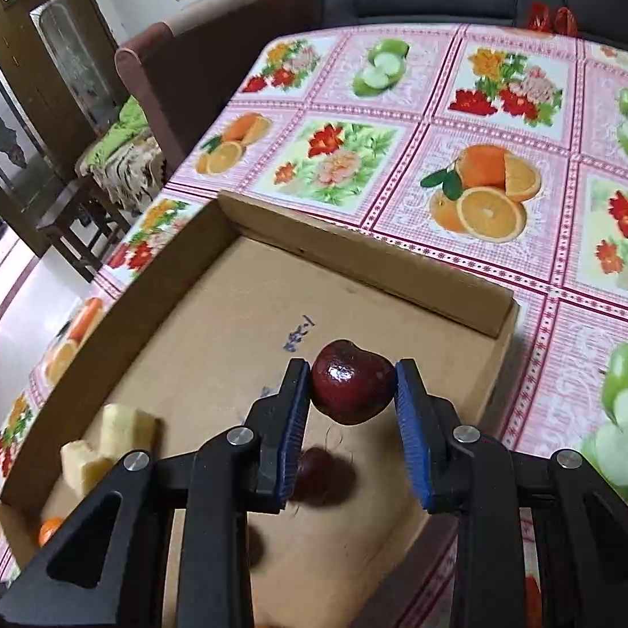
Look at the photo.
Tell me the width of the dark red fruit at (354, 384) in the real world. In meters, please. Roughly 0.029 m.
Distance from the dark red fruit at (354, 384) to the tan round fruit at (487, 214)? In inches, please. Roughly 6.0 in in a straight line.
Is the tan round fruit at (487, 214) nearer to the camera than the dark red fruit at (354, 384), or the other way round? the dark red fruit
